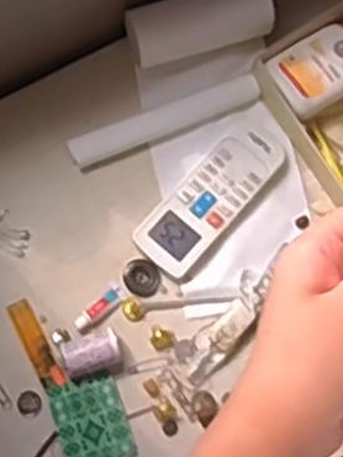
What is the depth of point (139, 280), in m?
0.696
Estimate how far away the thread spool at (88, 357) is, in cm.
67.5
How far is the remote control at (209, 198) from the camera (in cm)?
71.2
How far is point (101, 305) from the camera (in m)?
0.690
